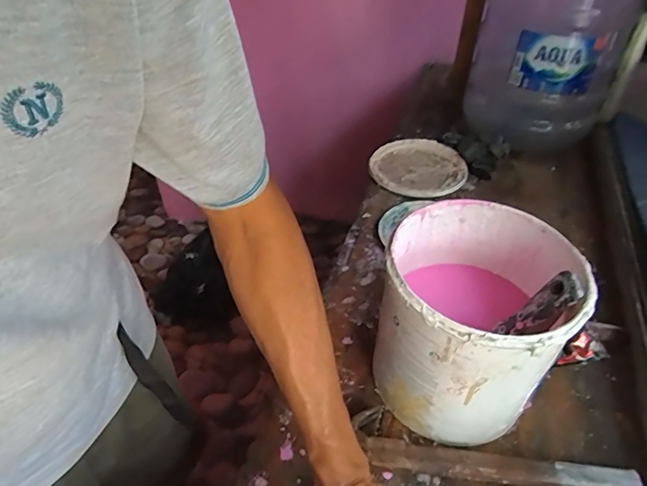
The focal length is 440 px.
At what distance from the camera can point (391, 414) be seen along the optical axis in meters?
0.475

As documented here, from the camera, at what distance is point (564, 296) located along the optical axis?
36.1 centimetres

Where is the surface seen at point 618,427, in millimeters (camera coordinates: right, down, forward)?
(325, 203, 475)

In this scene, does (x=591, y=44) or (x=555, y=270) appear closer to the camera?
(x=555, y=270)

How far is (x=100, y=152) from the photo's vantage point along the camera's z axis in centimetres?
24.9

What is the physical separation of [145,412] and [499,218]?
449 millimetres

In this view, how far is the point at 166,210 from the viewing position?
1937mm

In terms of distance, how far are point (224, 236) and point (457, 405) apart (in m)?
0.259

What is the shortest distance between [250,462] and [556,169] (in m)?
0.999

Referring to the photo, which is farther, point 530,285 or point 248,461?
point 248,461

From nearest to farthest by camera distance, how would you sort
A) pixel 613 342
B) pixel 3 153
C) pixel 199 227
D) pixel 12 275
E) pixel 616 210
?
pixel 3 153, pixel 12 275, pixel 613 342, pixel 616 210, pixel 199 227

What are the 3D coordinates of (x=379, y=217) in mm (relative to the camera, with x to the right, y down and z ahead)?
(96, -43, 746)

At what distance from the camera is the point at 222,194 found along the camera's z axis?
29.9cm

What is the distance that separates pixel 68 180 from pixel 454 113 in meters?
0.941

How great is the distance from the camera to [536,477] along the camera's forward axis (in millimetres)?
413

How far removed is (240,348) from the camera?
146.7 centimetres

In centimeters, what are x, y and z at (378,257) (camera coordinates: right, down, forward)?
(8.3, 2.3, 66.5)

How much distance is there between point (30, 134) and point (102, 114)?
0.125 feet

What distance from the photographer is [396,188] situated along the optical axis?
80.2 centimetres

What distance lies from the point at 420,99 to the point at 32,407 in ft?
3.633

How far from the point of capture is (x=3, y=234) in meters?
0.224

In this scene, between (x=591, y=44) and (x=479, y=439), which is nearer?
(x=479, y=439)

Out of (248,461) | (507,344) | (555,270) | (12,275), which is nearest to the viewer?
(12,275)
